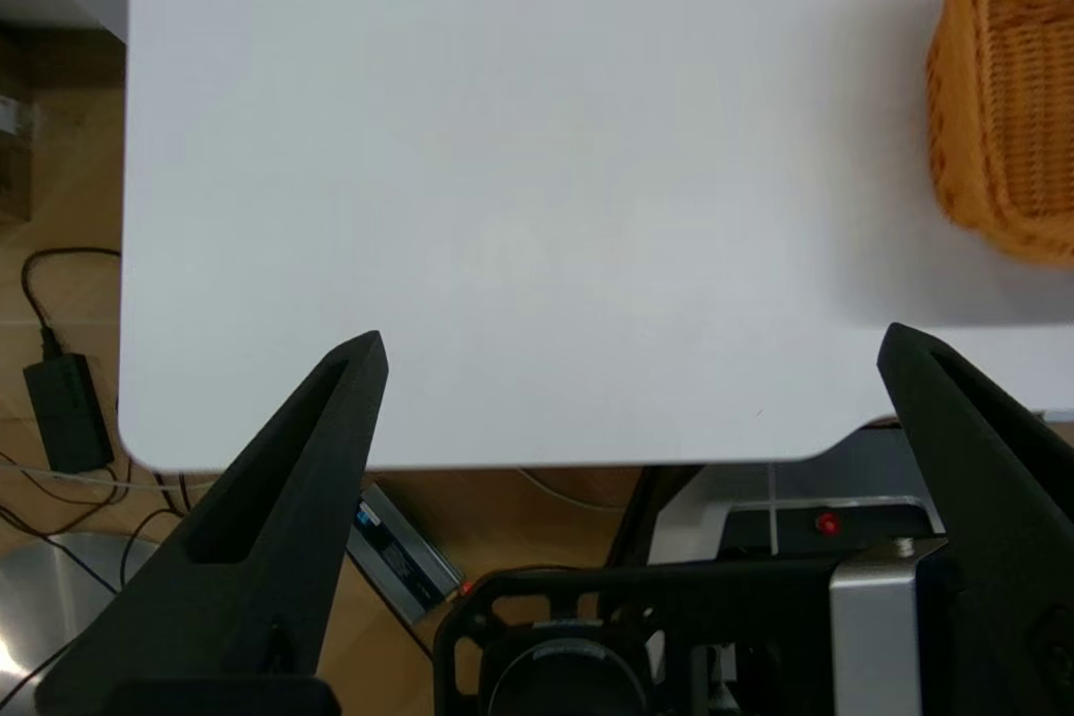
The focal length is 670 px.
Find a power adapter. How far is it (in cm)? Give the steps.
Pixel: (66, 406)
Edge pixels: (43, 329), (85, 470)
Apparent size = √((85 - 43)² + (470 - 329)²) = 147 px
Physical size ≈ 23.5 cm
Depth = focal length · physical size / apparent size = 670 · 23.5 / 147 = 107.1 cm
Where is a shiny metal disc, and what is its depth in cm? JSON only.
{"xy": [25, 602], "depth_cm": 103.0}
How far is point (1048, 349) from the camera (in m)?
0.410
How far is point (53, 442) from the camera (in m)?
1.049
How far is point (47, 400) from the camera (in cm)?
105.0
